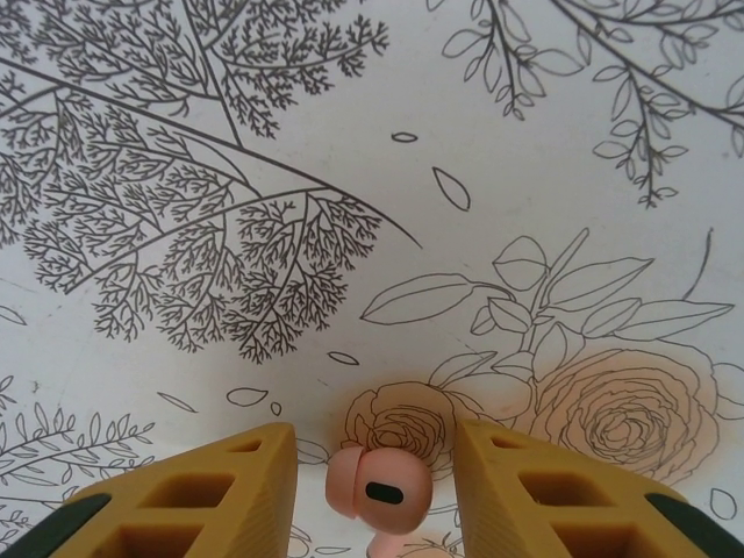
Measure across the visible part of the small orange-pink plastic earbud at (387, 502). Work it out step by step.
True size: about 2.1 cm
Edge pixels: (328, 502), (430, 502)
Size in pixels = 430 - 328 = 102 px
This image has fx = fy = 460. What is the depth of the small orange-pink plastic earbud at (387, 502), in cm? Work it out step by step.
Distance from the camera = focal length * true size / size in pixels = 460 * 2.1 / 102 = 9.5 cm
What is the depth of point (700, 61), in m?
0.065
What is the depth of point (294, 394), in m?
0.092
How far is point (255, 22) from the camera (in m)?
0.067
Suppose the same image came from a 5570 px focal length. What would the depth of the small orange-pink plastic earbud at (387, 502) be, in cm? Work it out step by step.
Distance from the camera = focal length * true size / size in pixels = 5570 * 2.1 / 102 = 114.7 cm
